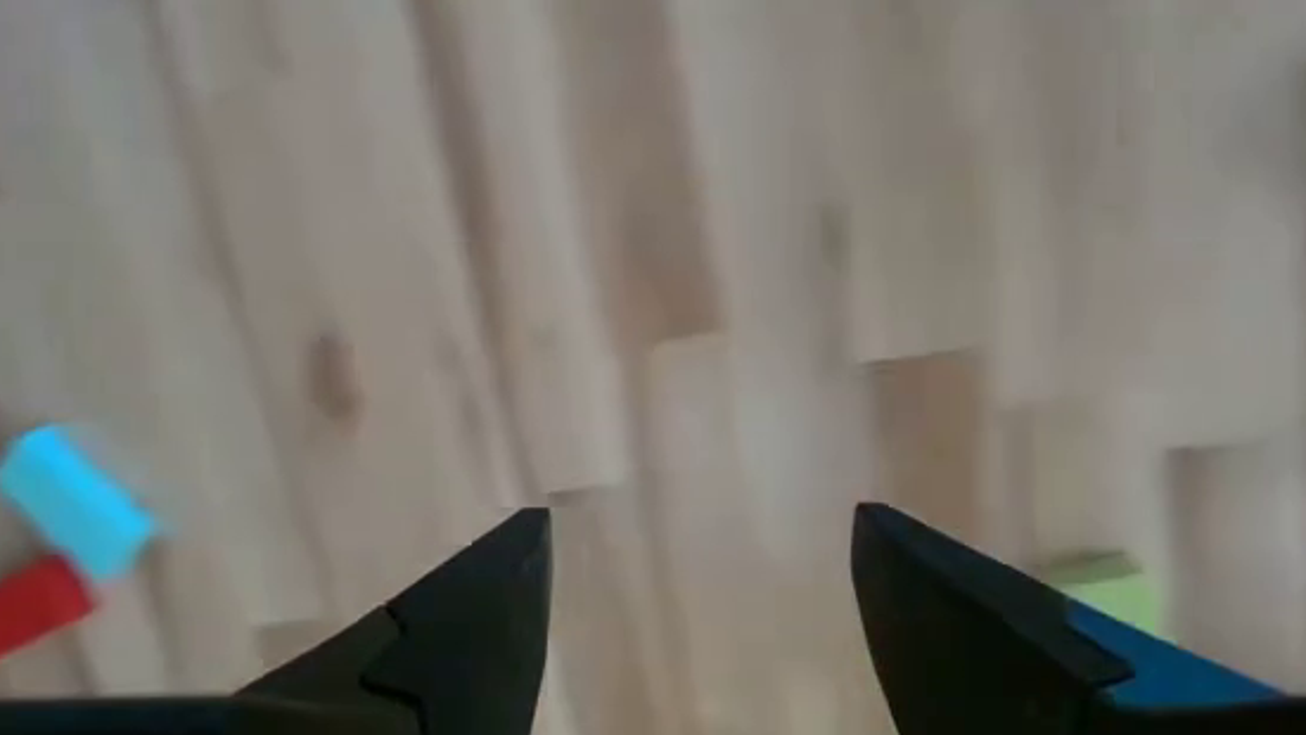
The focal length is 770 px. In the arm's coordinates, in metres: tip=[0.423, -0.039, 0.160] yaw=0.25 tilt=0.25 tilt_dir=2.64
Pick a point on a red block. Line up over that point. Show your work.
Red block: pixel (36, 601)
Going straight down, the gripper lands at: (757, 369)
Error right in the picture: about -0.300 m
Error up in the picture: about -0.104 m
Picture right, in the arm's axes = (cos(yaw), sin(yaw)) = (cos(0.25), sin(0.25)) = (0.969, 0.247)
Picture up, in the arm's axes = (-sin(yaw), cos(yaw)) = (-0.247, 0.969)
Move = error right * picture right + error up * picture up = -0.300 * (0.969, 0.247) + (-0.104) * (-0.247, 0.969) = (-0.265, -0.175) m
New position = tip + move = (0.423, -0.039) + (-0.265, -0.175) = (0.158, -0.214) m
Length of the move = sqrt((-0.265)^2 + (-0.175)^2) = 0.318 m
Lined up before the move (within 0.02 m)? 0.318 >= 0.02, so no
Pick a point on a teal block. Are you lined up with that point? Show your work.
Teal block: pixel (72, 501)
Going straight down, the gripper lands at: (757, 369)
Error right in the picture: about -0.275 m
Error up in the picture: about -0.059 m
Picture right, in the arm's axes = (cos(yaw), sin(yaw)) = (cos(0.25), sin(0.25)) = (0.969, 0.247)
Picture up, in the arm's axes = (-sin(yaw), cos(yaw)) = (-0.247, 0.969)
Move = error right * picture right + error up * picture up = -0.275 * (0.969, 0.247) + (-0.059) * (-0.247, 0.969) = (-0.252, -0.125) m
New position = tip + move = (0.423, -0.039) + (-0.252, -0.125) = (0.171, -0.164) m
Length of the move = sqrt((-0.252)^2 + (-0.125)^2) = 0.281 m
Lined up (within 0.02 m)? 0.281 >= 0.02, so no
